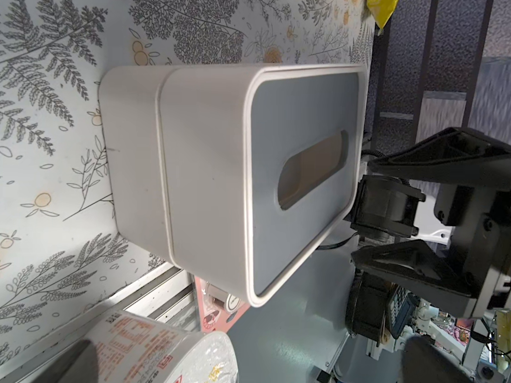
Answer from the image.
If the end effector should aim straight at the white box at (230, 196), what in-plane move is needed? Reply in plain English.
Approximately 0.3 inches to the left and 0.4 inches up.

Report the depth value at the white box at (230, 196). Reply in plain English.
6.0 inches from the camera.

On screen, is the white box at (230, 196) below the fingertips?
No.

